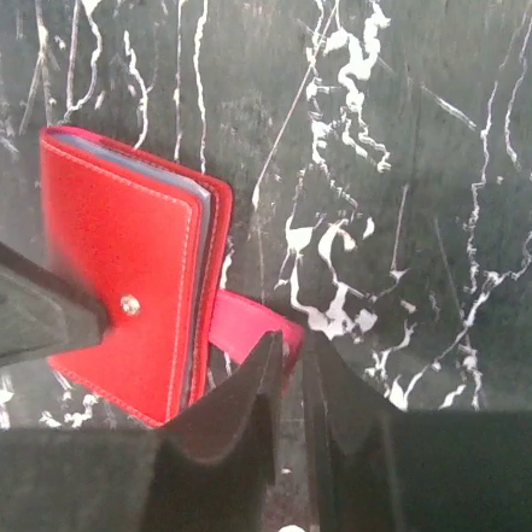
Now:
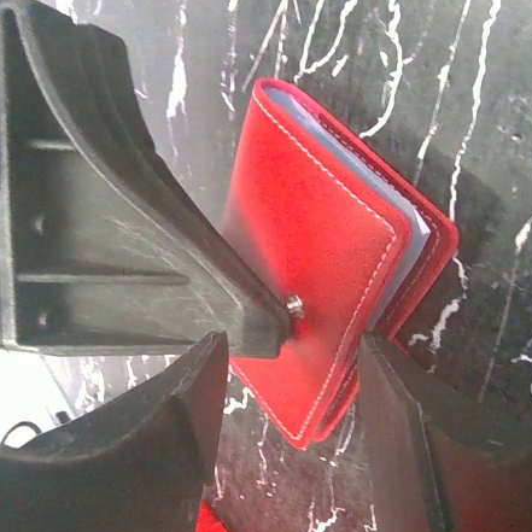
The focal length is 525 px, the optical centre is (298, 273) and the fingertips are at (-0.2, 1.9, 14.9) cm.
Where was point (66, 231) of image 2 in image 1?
out of view
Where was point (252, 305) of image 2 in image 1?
[69, 304]
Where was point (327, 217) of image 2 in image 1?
[131, 215]
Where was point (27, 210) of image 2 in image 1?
out of view
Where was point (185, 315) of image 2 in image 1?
[10, 329]
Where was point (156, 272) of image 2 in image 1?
out of view
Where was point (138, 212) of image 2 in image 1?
out of view
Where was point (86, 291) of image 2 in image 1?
out of view
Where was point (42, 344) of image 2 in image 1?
out of view
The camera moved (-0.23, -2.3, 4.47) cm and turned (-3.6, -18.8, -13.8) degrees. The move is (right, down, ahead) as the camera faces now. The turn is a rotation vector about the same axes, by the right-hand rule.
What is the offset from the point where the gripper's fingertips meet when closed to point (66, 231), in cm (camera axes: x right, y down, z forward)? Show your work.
Match in image 1: out of view, so can't triangulate
Depth ≈ 15.6 cm
Right of the camera = (x - centre x) · depth / focal length = (66 - 298) · 15.6 / 525 = -6.9 cm
Down from the camera = (y - centre y) · depth / focal length = (231 - 273) · 15.6 / 525 = -1.2 cm
Offset = (right, down, depth) - fingertips = (-6.9, -1.2, 15.6) - (-0.2, 1.9, 14.9) = (-6.7, -3.1, 0.7) cm
Between the fingers? no
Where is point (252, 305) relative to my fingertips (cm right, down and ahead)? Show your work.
Match in image 1: (69, 304)
Lens distortion: small
Without the rotation = (69, 304) rotated by (3.6, 18.8, 13.8) degrees = (256, 239)
Disparity in y = 239 - 305 = -66 px
Pixels from centre = 239 - 273 = -34 px
Depth = (focal length · move down - pixels from centre · move ahead) / disparity = (525 · (-2.3) - (-34) · 4.47) / (-66) = (-1207.5 - (-151.98)) / (-66) = -1055.52 / (-66) = 16.0 cm
Right of the camera = (x - centre x) · depth / focal length = (252 - 298) · 16.0 / 525 = -1.4 cm
Down from the camera = (y - centre y) · depth / focal length = (305 - 273) · 16.0 / 525 = 1.0 cm
Offset = (right, down, depth) - fingertips = (-1.4, 1.0, 16.0) - (-0.2, 1.9, 14.9) = (-1.2, -0.9, 1.1) cm
Between the fingers? maybe
